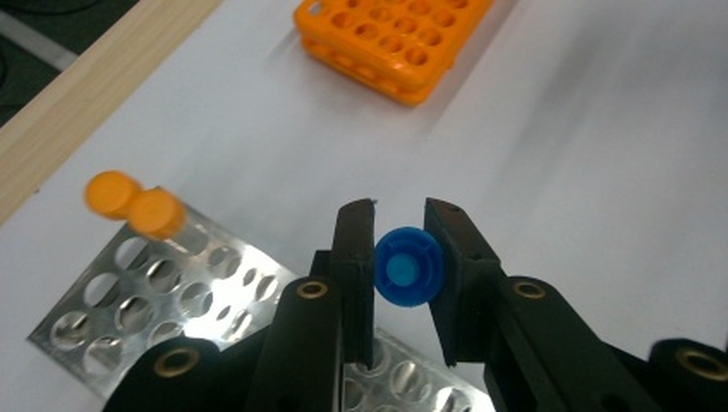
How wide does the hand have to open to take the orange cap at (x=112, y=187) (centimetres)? 2.0 cm
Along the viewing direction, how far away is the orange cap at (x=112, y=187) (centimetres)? 16.2 cm
